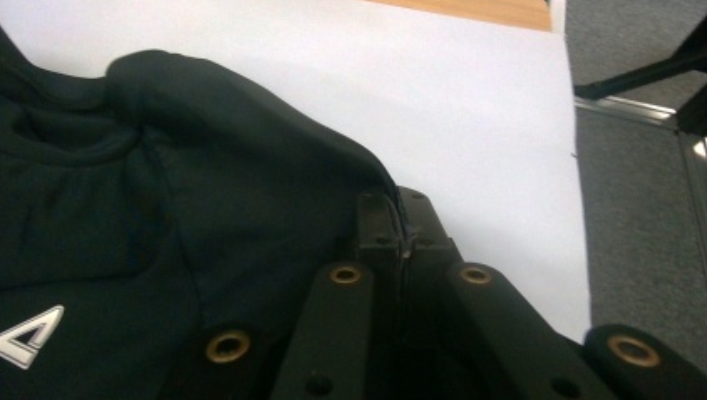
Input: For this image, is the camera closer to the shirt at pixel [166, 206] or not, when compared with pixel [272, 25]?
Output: yes
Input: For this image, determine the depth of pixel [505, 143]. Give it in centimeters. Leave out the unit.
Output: 22.7
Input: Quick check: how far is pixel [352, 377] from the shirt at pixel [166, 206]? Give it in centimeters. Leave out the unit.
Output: 15.0
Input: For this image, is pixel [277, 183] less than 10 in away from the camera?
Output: yes
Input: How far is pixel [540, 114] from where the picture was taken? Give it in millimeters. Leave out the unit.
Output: 240
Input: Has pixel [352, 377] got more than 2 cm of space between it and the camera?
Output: yes
